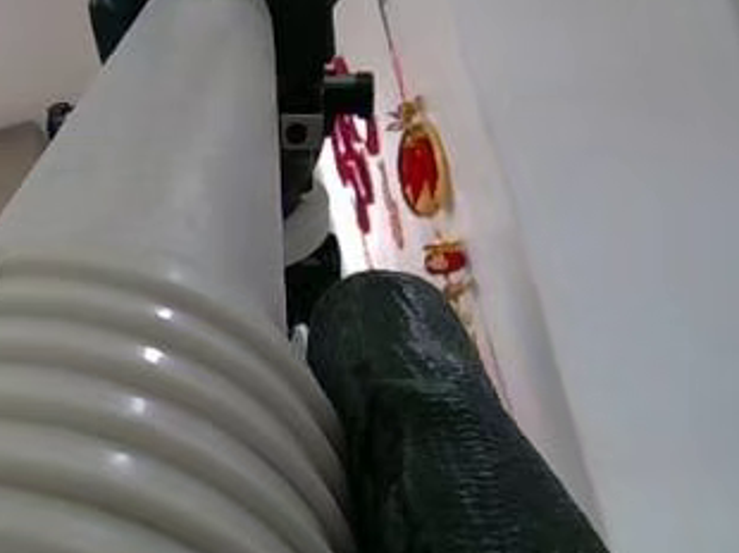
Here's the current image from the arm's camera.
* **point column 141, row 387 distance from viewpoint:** 6.3 cm
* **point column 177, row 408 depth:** 6.3 cm
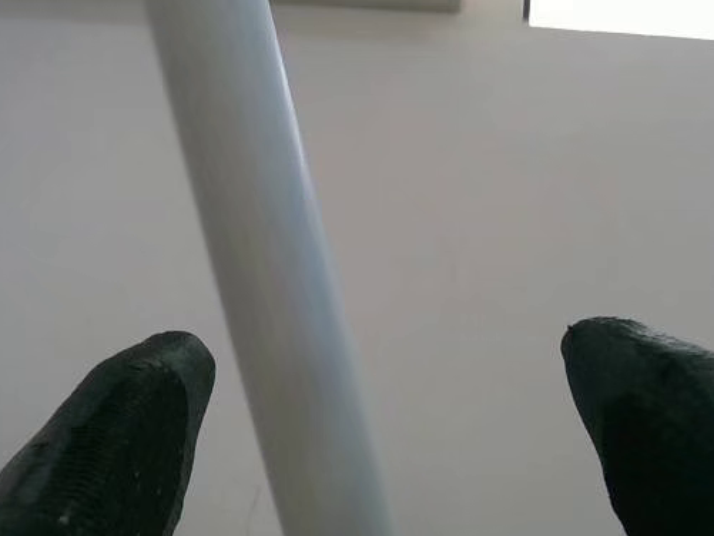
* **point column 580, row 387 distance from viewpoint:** 9.5 cm
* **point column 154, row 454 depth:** 7.2 cm
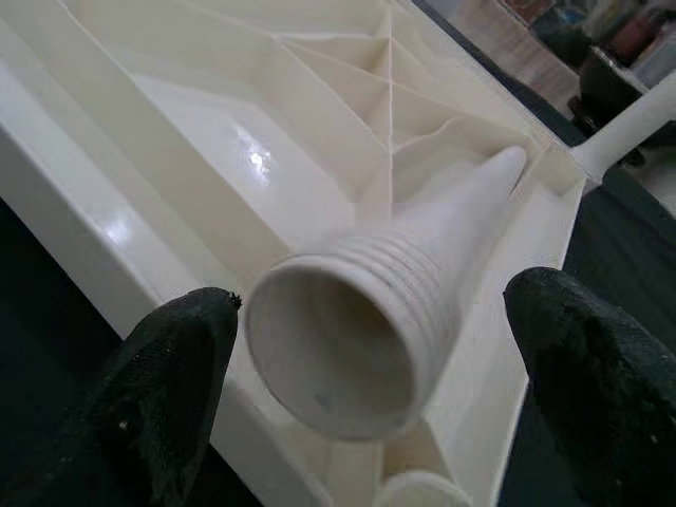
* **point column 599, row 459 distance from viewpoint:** 6.9 cm
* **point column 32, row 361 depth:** 12.1 cm
